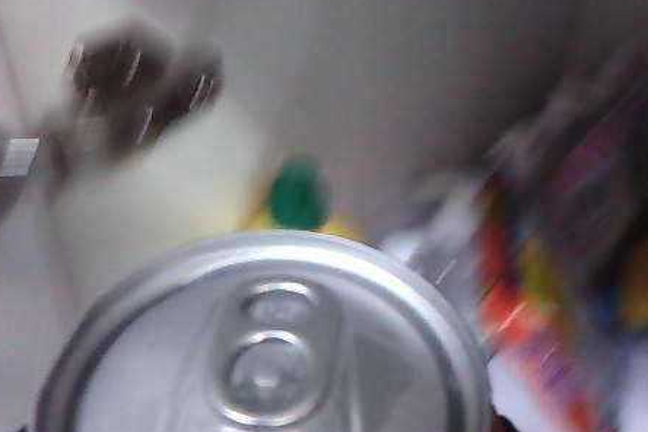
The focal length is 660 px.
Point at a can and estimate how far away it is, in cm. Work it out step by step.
Location: (273, 374)
Opposite edges: (50, 375), (483, 375)
Apparent size = 483 - 50 = 433 px
Real size ≈ 5.5 cm
Depth = focal length * real size / apparent size = 660 * 5.5 / 433 = 8.4 cm
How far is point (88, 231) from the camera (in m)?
0.243
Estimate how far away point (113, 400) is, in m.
0.081
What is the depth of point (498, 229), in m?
0.442
